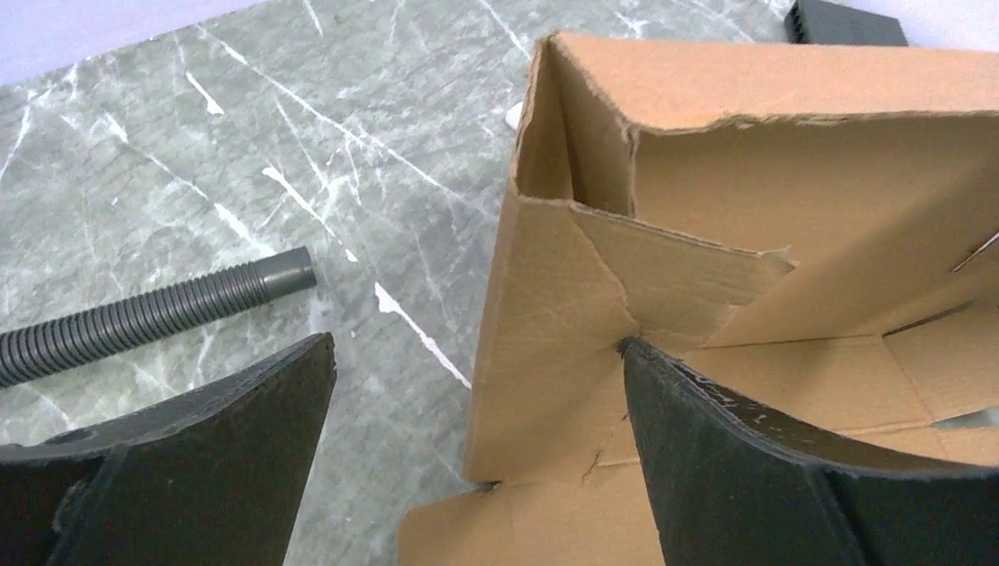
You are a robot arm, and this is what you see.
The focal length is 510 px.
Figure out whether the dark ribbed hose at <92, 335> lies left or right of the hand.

left

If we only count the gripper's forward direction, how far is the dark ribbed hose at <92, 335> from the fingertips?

4.9 cm

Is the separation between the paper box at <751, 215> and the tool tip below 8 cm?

no

